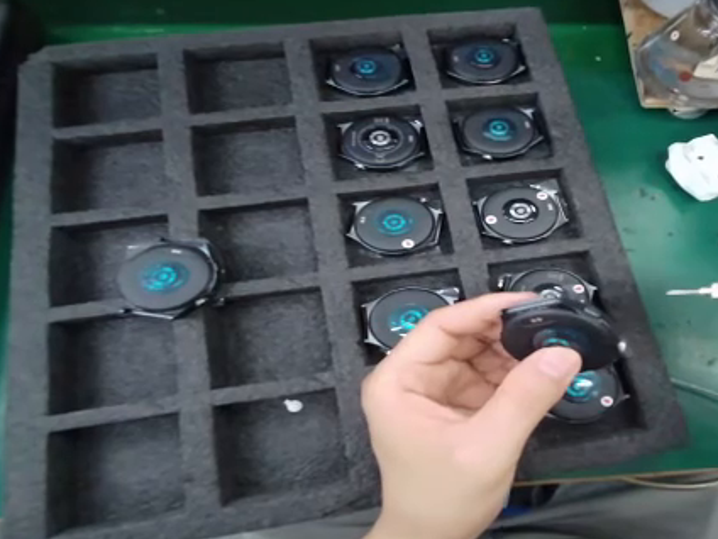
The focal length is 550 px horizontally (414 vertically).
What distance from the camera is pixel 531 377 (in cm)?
20.0

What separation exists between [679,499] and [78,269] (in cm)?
50.7

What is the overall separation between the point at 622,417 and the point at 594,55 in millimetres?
326

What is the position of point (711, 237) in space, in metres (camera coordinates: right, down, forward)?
(0.221, -0.026, 0.303)

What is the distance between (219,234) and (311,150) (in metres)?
0.082

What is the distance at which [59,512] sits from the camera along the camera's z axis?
306 mm

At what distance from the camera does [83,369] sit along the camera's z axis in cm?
33.6

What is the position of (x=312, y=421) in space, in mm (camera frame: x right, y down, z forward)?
(-21, 103, 305)

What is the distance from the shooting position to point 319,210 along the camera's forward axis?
318 mm

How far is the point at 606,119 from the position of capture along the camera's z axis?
34.1 cm

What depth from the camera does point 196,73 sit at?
371 mm

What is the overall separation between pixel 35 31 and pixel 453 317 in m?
0.398

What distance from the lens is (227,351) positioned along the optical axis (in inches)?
12.69

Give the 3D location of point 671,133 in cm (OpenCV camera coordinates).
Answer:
(21.1, -12.3, 32.9)

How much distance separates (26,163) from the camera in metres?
0.357

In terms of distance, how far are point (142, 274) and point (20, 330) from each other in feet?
0.226

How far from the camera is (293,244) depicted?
0.333m
